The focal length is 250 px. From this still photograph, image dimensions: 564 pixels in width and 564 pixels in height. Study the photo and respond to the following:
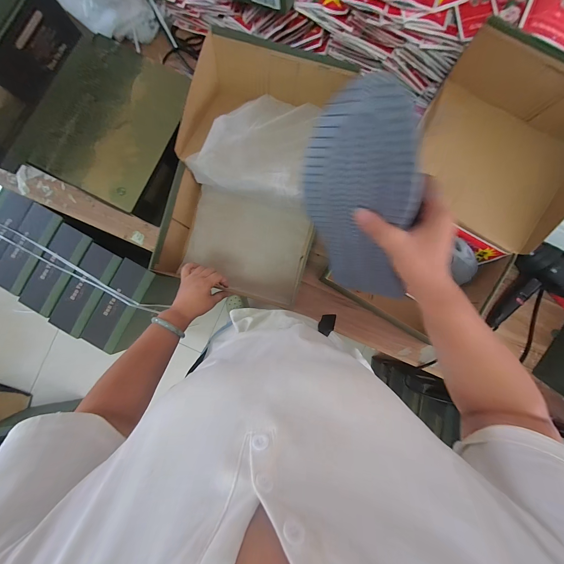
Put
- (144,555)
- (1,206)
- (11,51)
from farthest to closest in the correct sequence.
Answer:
(1,206)
(11,51)
(144,555)

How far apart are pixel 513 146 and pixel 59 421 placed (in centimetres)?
96.5

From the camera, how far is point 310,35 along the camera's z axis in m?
0.563

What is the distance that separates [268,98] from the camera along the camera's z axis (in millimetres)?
592

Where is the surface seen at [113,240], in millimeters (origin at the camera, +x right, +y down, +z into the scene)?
(-597, -147, 879)

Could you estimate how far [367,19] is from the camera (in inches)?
19.23

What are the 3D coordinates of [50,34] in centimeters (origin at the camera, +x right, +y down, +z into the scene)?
(-43.8, -46.9, 47.1)

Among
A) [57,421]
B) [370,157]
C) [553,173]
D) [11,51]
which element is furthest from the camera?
[553,173]

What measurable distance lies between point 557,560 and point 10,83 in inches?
35.91

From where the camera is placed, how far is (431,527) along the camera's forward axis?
0.154 m

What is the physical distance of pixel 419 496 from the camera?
167 mm

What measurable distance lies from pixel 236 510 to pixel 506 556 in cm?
16.5

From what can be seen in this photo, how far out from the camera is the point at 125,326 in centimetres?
89.1

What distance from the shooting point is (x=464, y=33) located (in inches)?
17.90

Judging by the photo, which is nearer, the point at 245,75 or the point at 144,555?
the point at 144,555

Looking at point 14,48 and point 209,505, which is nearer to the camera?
point 209,505

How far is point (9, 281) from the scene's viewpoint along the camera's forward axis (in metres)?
0.912

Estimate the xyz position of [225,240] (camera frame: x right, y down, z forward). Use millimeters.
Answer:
(-143, -106, 635)

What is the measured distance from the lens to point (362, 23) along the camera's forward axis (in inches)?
19.91

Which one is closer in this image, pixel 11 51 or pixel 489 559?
pixel 489 559

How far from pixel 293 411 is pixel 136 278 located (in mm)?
862

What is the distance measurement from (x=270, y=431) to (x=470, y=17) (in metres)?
0.744

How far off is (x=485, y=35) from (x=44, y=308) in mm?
1406
